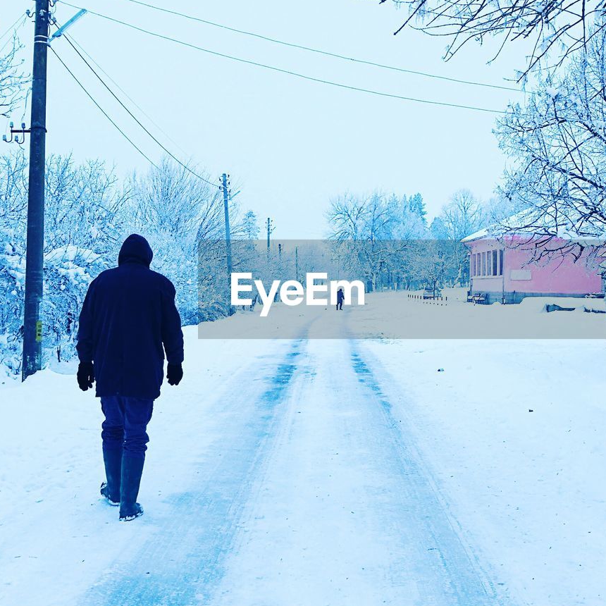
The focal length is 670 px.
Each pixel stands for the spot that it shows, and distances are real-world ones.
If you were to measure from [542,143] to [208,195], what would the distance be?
3288 cm

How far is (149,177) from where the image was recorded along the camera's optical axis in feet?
142

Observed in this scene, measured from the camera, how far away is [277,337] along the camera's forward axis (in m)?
23.5

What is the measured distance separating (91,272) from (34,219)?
164 inches

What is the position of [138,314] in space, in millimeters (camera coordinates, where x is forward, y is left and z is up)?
(5179, 1251, -86)

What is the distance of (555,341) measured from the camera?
19.4m

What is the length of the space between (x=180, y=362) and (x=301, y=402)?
16.6 ft

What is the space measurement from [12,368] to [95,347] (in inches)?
415

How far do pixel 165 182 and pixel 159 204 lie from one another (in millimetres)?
2305

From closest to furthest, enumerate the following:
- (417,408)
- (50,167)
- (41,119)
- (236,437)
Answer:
(236,437) < (417,408) < (41,119) < (50,167)

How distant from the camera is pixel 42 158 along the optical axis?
1157 cm

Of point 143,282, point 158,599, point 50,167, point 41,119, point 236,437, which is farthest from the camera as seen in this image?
point 50,167

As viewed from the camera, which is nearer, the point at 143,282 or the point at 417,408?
the point at 143,282

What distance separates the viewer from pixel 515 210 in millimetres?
15203

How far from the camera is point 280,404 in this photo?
1001 centimetres

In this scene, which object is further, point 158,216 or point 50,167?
point 158,216

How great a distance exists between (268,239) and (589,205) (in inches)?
2557

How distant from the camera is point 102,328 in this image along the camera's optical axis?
5.20 m

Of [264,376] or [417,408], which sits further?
[264,376]

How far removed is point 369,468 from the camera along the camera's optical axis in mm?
6462

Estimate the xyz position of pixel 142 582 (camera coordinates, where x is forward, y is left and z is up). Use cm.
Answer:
(400, 93, -163)

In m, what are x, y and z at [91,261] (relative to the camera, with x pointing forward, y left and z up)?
(15.25, 4.72, 0.93)

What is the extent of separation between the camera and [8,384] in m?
11.8
